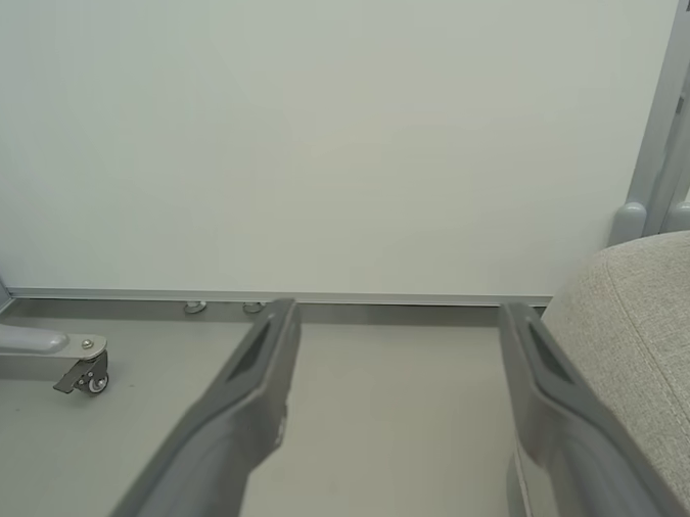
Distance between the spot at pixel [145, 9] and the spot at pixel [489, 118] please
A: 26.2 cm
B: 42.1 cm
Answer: B
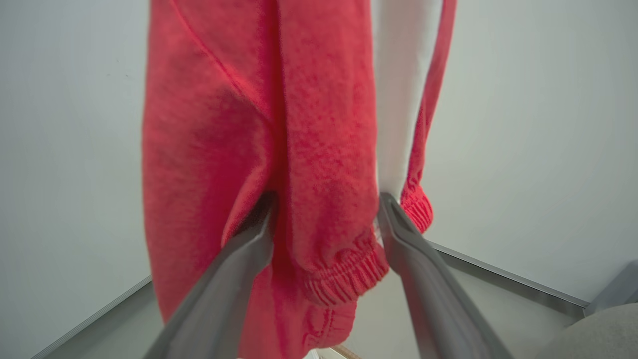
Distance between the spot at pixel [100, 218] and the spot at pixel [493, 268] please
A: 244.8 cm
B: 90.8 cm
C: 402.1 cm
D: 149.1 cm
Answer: B
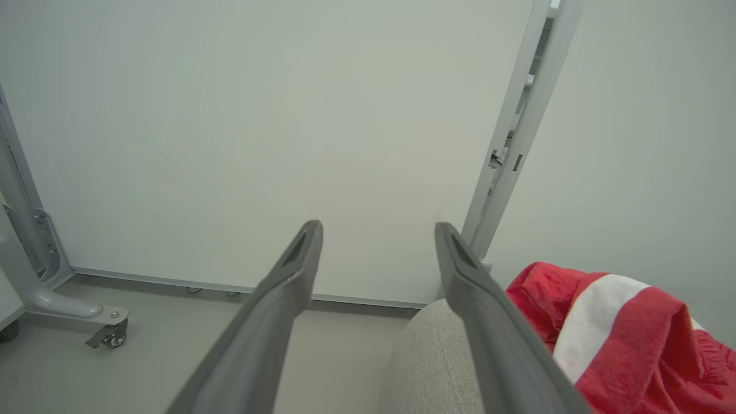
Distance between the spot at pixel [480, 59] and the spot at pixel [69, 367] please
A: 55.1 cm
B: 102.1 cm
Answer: B
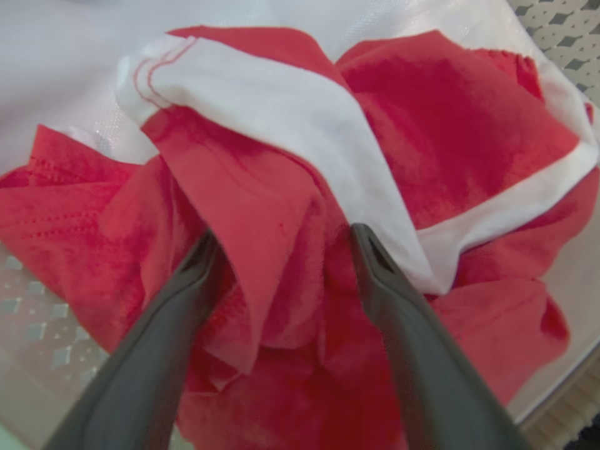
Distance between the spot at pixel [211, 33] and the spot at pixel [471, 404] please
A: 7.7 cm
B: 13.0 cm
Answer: B
